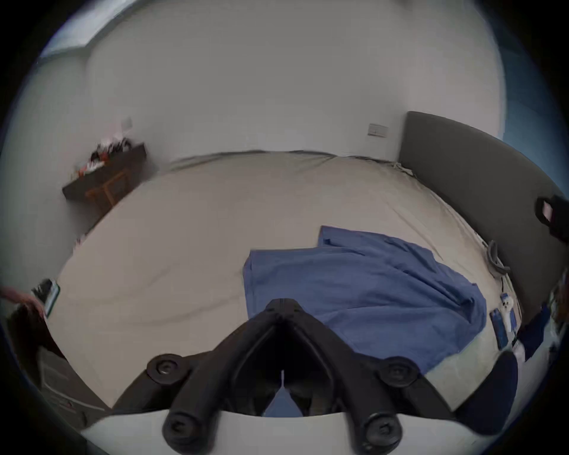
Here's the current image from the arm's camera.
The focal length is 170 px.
The camera is separated from point 263,266 by 37.9 cm.
Comparing point 215,324 and point 195,204, the more distant object is point 195,204.
The range from the camera to point 142,160 is 112.8 cm.
Measured from the camera, point 281,143 is 117.5 cm away.
